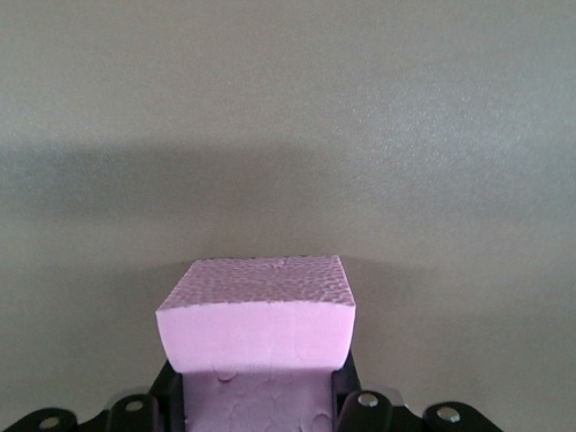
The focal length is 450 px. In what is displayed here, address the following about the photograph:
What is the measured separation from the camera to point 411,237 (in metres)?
0.187

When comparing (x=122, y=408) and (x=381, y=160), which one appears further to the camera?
(x=381, y=160)

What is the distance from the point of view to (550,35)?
6.92 inches

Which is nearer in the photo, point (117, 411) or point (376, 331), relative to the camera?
point (117, 411)

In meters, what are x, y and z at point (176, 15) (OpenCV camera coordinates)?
(-0.045, -0.081, 0.176)

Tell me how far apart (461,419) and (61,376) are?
167mm

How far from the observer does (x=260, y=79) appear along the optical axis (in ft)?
0.586

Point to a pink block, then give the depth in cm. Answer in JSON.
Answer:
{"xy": [258, 319], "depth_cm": 13.1}

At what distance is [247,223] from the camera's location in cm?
18.6

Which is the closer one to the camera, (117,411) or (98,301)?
(117,411)

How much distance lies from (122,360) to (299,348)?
0.099 m

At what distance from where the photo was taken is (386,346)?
0.633 ft

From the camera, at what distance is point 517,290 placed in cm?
18.9

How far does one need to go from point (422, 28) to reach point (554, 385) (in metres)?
0.164

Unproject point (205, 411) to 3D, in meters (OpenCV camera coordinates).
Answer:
(-0.025, 0.059, 0.135)

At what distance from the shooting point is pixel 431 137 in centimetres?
18.1

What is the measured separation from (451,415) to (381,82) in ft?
0.410

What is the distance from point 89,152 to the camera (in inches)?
7.19
